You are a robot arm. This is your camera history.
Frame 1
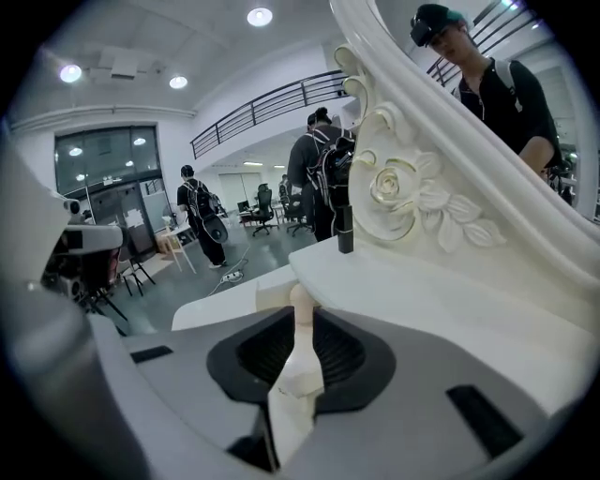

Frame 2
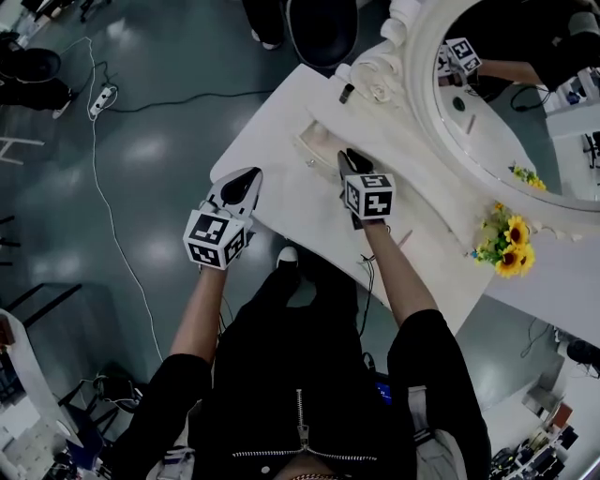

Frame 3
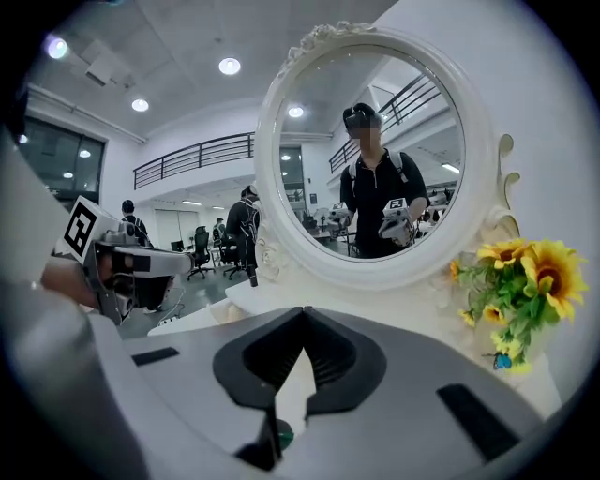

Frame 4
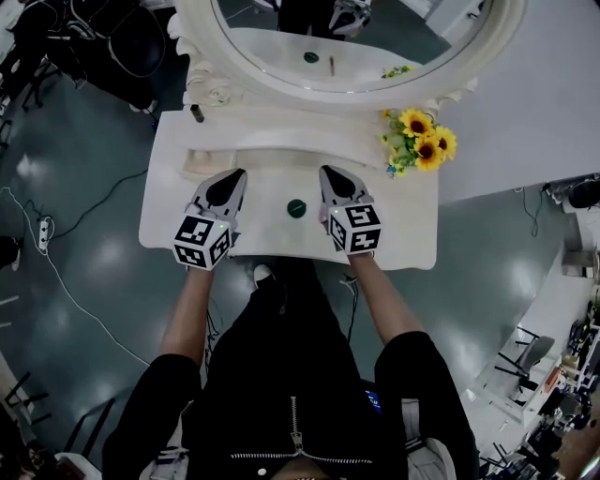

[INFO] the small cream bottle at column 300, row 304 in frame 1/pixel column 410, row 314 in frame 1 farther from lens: The small cream bottle at column 300, row 304 in frame 1
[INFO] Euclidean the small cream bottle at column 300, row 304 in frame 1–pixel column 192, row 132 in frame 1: 20.4 feet
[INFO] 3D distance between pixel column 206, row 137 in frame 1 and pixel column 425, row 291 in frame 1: 18.6 feet
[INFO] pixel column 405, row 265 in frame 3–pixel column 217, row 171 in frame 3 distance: 13.6 feet
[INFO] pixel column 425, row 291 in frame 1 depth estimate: 0.4 feet
